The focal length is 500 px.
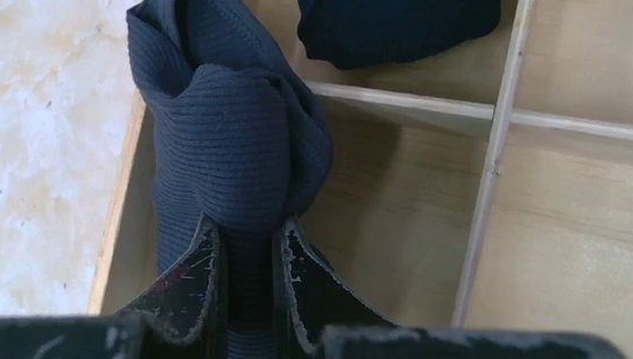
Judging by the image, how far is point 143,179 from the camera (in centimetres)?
16.3

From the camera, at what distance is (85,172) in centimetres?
22.8

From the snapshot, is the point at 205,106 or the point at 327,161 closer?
the point at 205,106

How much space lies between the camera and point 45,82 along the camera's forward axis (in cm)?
24.1

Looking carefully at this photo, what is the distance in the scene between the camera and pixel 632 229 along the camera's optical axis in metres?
0.156

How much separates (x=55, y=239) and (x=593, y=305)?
0.730 feet

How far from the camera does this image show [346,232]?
18.3 centimetres

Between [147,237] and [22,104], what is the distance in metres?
0.135

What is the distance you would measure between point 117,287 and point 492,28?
146 millimetres

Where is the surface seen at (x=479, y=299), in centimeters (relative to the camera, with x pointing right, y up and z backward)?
(5.2, -3.9, -16.8)

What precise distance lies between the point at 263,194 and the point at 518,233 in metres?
0.089

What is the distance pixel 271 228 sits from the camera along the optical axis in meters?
0.127

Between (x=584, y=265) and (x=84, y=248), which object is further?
(x=84, y=248)

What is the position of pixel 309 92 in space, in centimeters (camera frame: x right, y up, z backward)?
(-0.2, 2.5, -14.1)

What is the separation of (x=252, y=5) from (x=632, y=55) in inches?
5.23

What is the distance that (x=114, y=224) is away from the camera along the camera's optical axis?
160 mm

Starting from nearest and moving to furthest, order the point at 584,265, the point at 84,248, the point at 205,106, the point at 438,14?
the point at 205,106
the point at 438,14
the point at 584,265
the point at 84,248

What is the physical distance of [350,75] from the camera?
18.6 centimetres

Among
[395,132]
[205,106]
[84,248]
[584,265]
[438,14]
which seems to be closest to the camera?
[205,106]

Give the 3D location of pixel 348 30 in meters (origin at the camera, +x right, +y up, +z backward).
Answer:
(0.009, 0.044, -0.146)

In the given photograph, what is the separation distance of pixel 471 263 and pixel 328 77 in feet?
0.281

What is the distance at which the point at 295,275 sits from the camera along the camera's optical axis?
0.095 m

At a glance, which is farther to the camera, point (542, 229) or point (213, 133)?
point (542, 229)
